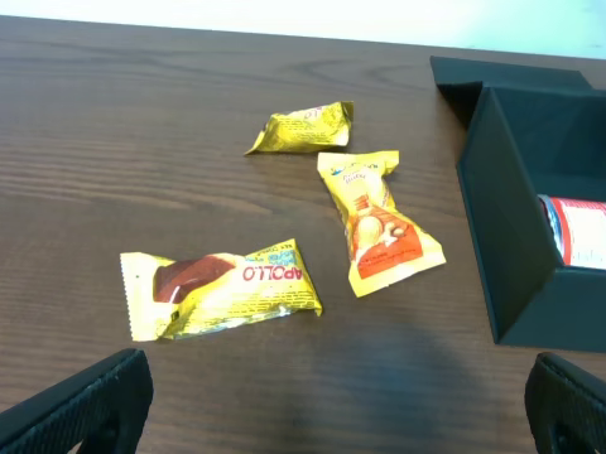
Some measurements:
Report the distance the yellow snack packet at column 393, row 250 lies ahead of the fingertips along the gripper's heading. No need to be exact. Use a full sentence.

The yellow snack packet at column 393, row 250 lies ahead of the gripper tips, along the gripper axis, by 169 mm.

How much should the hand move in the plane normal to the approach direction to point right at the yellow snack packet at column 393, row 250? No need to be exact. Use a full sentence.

In the gripper's own frame, pointing the fingers straight at the yellow snack packet at column 393, row 250 calls for a shift of 39 mm to the right and 62 mm down.

